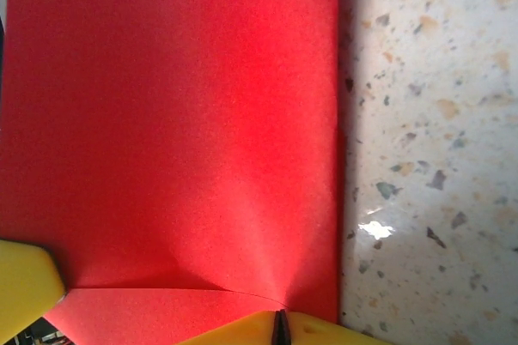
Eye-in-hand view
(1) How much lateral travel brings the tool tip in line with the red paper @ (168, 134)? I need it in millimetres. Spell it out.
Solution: twenty-eight millimetres left
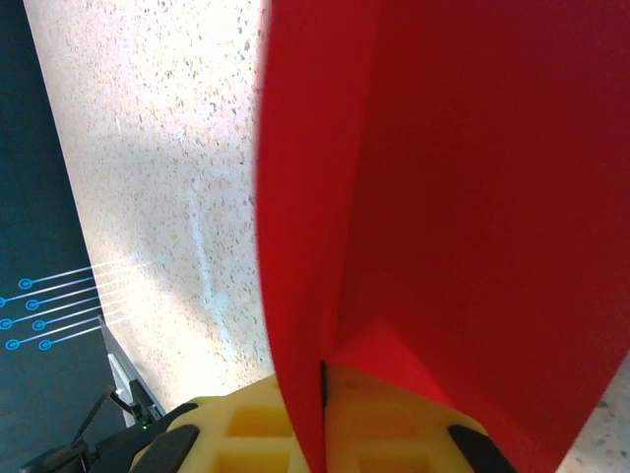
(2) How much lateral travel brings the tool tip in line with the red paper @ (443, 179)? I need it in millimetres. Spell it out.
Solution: twenty-six millimetres right
